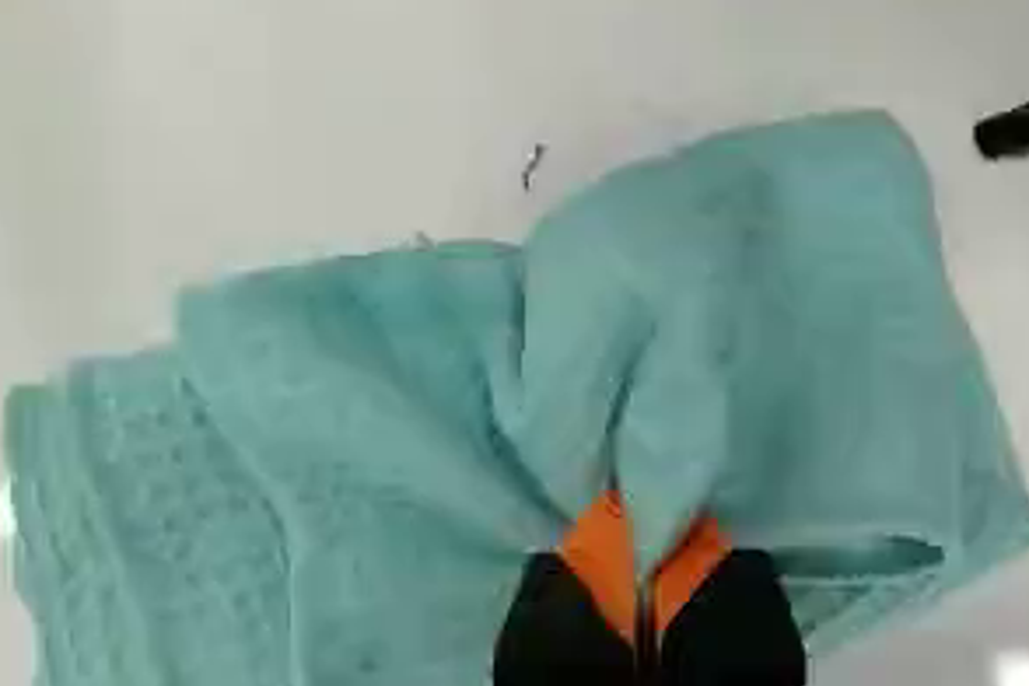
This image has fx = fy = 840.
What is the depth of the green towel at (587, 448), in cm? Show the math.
True size ≈ 23.6 cm
Opposite edges: (35, 629), (963, 326)
Size in pixels = √((963 - 35)² + (629 - 326)²) = 976 px
Depth = focal length · true size / size in pixels = 840 · 23.6 / 976 = 20.3 cm
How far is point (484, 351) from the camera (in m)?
0.209
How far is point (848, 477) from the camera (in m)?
0.194
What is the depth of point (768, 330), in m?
0.203
